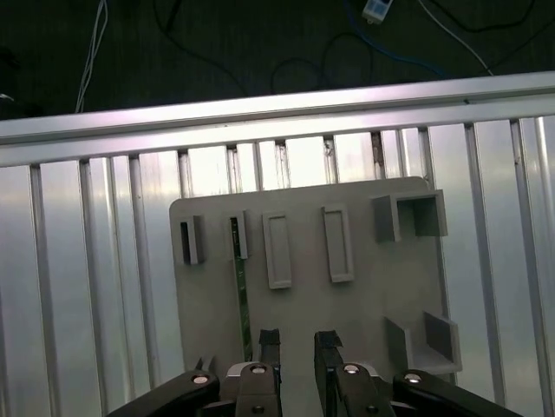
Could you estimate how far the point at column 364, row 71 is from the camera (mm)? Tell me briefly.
Its depth is about 1137 millimeters.

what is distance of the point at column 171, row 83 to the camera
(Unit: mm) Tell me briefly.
Around 1120 millimeters.

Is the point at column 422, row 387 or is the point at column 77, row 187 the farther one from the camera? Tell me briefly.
The point at column 77, row 187 is the more distant one.

